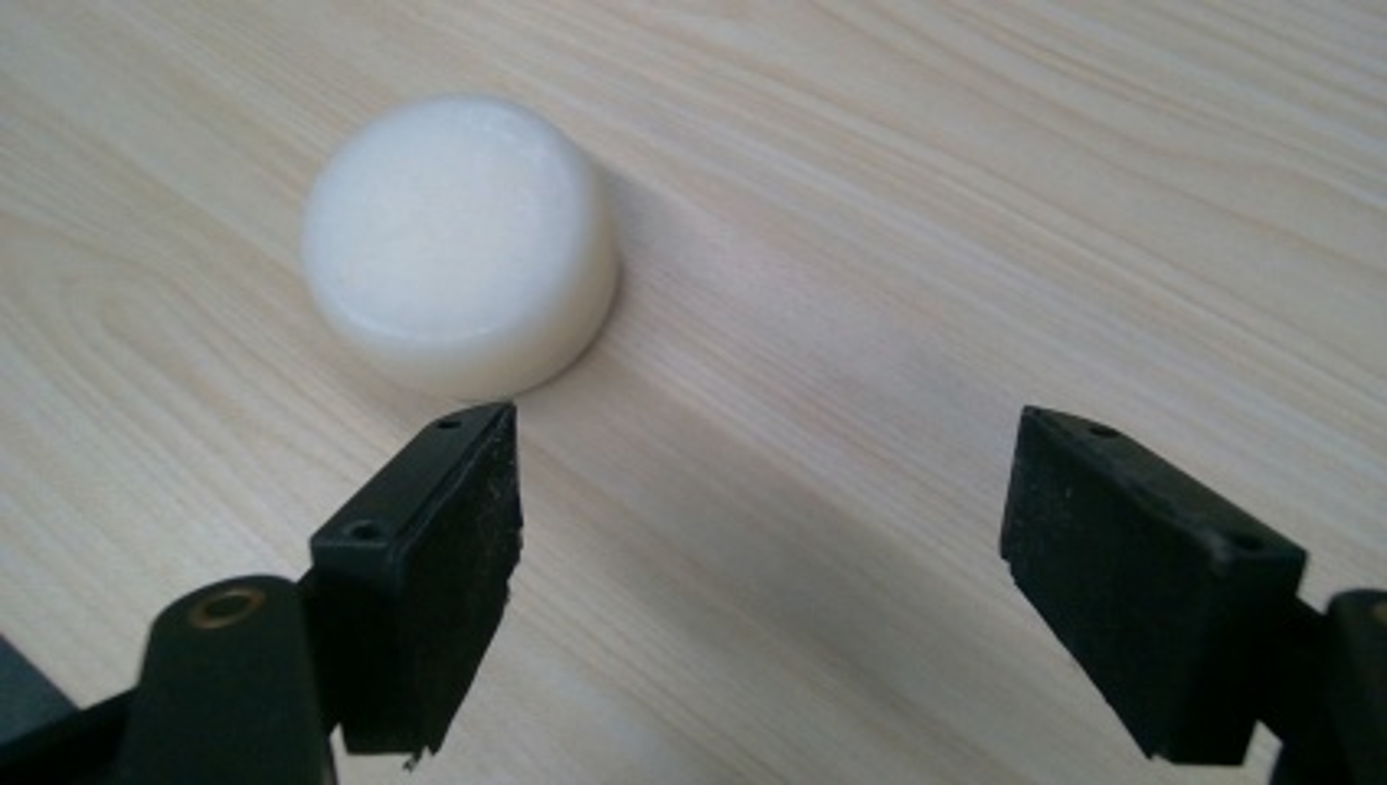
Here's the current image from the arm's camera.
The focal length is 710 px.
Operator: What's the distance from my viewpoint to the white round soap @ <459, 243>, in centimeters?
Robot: It's about 14.4 cm away.
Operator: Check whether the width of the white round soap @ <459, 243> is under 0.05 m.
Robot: no
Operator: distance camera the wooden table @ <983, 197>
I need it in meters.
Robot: About 0.179 m.
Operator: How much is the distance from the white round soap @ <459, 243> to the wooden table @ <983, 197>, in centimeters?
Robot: roughly 12.7 cm
